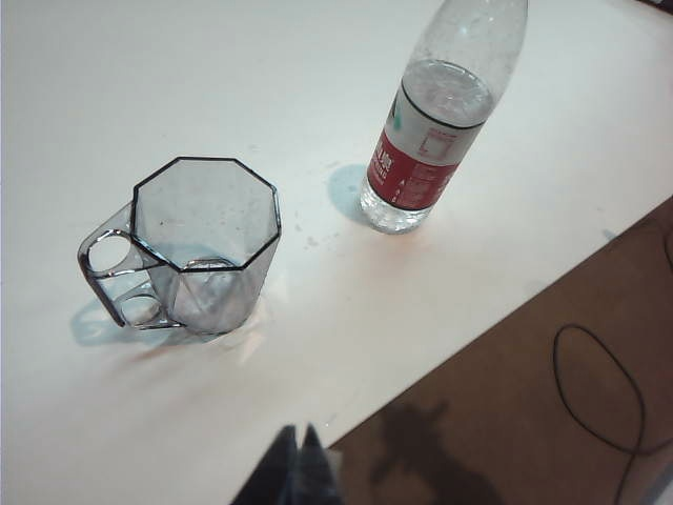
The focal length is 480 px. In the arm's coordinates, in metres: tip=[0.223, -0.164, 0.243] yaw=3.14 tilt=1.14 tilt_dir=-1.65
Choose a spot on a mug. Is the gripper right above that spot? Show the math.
Mug: pixel (200, 223)
Going straight down, the gripper lands: below the image
Gap right in the image ≈ -0.063 m
Gap up in the image ≈ 0.186 m
Image right, in the arm's axes = (cos(yaw), sin(yaw)) = (cos(3.14), sin(3.14)) = (-1.000, 0.002)
Image up, in the arm's axes = (-sin(yaw), cos(yaw)) = (-0.002, -1.000)
Move = gap right × image right + gap up × image up = -0.063 × (-1.000, 0.002) + 0.186 × (-0.002, -1.000) = (0.063, -0.186) m
Target = tip + move = (0.223, -0.164) + (0.063, -0.186) = (0.286, -0.350) m
Distance to move = √(0.063² + (-0.186)²) = 0.196 m
Lined up (within 0.02 m)? 0.196 ≥ 0.02, so no
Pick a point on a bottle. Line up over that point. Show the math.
Bottle: pixel (459, 68)
Going straight down, the gripper lands: below the image
Gap right in the image ≈ 0.083 m
Gap up in the image ≈ 0.231 m
Image right, in the arm's axes = (cos(yaw), sin(yaw)) = (cos(3.14), sin(3.14)) = (-1.000, 0.002)
Image up, in the arm's axes = (-sin(yaw), cos(yaw)) = (-0.002, -1.000)
Move = gap right × image right + gap up × image up = 0.083 × (-1.000, 0.002) + 0.231 × (-0.002, -1.000) = (-0.083, -0.231) m
Target = tip + move = (0.223, -0.164) + (-0.083, -0.231) = (0.140, -0.395) m
Distance to move = √((-0.083)² + (-0.231)²) = 0.245 m
Lined up before the move (within 0.02 m)? 0.245 ≥ 0.02, so no
